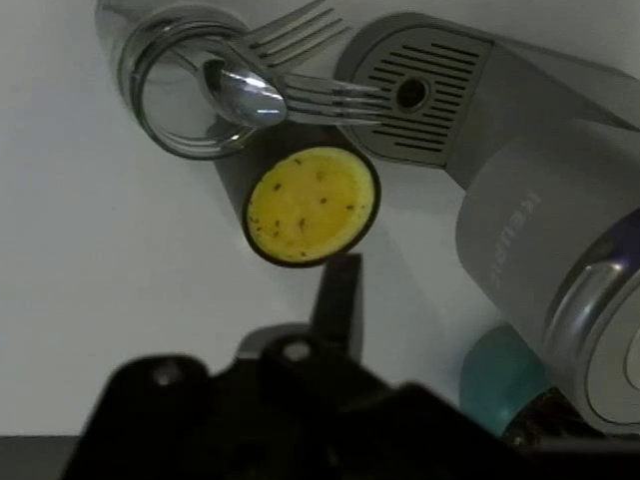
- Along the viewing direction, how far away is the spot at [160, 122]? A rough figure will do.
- About 37 centimeters.
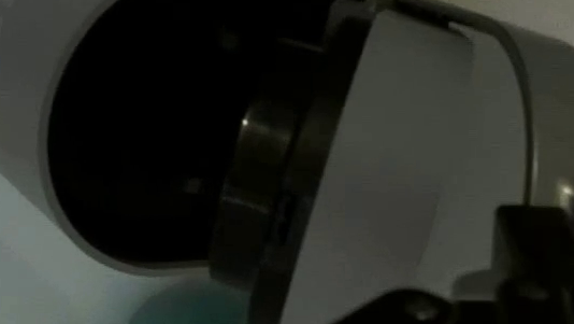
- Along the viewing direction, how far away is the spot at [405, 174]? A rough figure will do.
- About 21 centimeters.
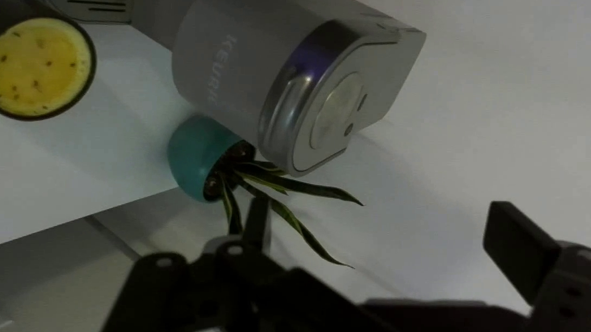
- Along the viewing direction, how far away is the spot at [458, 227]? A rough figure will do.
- About 87 centimeters.
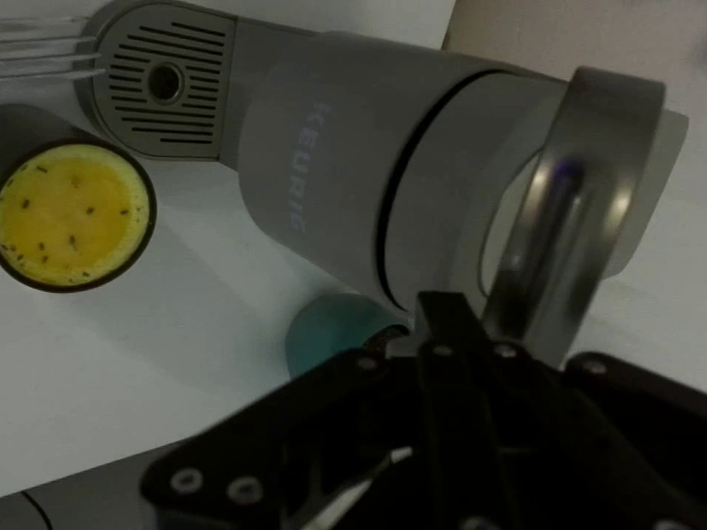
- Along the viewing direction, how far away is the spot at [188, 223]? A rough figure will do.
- About 47 centimeters.
